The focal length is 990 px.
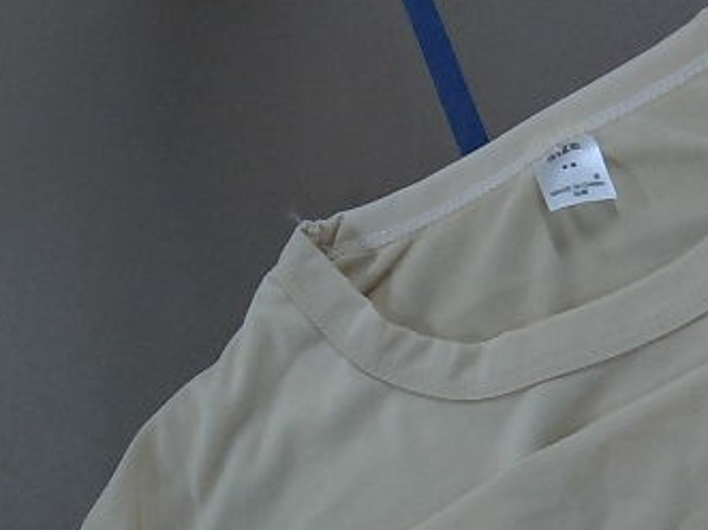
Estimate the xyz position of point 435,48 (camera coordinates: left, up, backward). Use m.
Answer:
(-0.028, 0.073, -0.343)

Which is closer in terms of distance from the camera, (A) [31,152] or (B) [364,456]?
(B) [364,456]

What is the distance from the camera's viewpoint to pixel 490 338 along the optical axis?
0.301 metres

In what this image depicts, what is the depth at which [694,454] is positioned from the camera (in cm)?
26.1

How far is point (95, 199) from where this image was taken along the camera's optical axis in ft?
1.302

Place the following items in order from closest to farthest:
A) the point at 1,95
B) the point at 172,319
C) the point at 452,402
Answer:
the point at 452,402
the point at 172,319
the point at 1,95

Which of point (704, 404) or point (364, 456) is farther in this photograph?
point (364, 456)

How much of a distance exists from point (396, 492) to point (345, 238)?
8.8 centimetres

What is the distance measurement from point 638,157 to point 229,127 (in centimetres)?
15.4

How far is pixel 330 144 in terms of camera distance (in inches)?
13.83

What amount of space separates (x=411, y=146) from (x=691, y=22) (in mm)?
94

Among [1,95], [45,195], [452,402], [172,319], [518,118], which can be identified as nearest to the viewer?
[452,402]

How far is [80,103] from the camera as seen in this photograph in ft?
1.365

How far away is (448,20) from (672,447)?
0.537ft

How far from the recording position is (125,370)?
1.198ft

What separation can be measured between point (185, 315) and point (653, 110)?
17.5 centimetres

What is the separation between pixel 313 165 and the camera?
35.2 centimetres

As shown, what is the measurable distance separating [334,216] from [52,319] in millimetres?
129

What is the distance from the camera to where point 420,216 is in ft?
1.063

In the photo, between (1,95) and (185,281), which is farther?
(1,95)

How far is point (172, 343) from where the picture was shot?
359 mm

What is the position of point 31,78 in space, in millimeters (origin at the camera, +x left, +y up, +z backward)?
(139, 80, -435)

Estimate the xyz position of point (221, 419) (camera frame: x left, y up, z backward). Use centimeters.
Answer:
(4.5, -5.3, -33.3)
